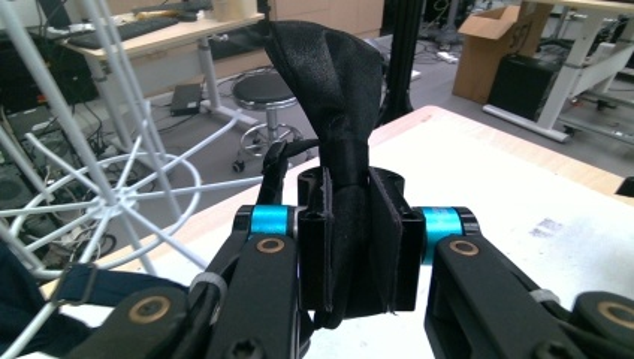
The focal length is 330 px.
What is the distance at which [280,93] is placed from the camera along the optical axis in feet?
4.398

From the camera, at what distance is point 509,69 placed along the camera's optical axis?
1929 mm

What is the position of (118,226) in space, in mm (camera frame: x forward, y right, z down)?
(1337, -822, 196)

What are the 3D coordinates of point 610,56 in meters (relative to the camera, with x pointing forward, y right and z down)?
(1.888, 1.718, -0.722)

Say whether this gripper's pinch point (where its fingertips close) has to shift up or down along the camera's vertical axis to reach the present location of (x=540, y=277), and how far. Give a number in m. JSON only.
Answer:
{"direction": "down", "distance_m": 0.110}

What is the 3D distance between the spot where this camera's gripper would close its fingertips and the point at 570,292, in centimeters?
39.7

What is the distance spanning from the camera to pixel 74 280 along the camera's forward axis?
0.142 metres

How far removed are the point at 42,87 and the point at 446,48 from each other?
3456 millimetres

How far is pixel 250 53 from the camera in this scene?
273.2 cm

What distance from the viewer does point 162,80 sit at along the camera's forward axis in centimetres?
171.3

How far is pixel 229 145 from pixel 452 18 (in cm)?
270.7

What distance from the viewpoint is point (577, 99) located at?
213.5 cm

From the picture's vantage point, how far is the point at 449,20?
324.0cm

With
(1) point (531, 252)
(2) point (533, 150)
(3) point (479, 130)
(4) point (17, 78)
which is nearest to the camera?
(1) point (531, 252)

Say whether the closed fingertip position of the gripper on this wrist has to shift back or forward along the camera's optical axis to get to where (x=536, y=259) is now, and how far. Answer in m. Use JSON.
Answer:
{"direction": "forward", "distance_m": 0.290}

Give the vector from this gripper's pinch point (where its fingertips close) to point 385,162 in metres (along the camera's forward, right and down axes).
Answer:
(0.460, 0.110, -0.038)

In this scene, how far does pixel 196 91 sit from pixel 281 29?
239.0cm

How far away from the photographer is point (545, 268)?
0.393m

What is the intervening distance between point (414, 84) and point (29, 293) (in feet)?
8.577

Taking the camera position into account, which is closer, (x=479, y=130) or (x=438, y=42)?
(x=479, y=130)

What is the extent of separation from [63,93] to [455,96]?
8.850 feet

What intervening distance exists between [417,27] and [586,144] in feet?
4.099

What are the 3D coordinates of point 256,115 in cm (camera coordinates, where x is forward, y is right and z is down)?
(198.0, -37.1, -38.7)

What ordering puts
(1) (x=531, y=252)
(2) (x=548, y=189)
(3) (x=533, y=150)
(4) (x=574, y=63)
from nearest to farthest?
1. (1) (x=531, y=252)
2. (2) (x=548, y=189)
3. (3) (x=533, y=150)
4. (4) (x=574, y=63)

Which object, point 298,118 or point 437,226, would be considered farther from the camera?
point 298,118

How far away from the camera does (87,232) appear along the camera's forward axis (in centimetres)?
127.2
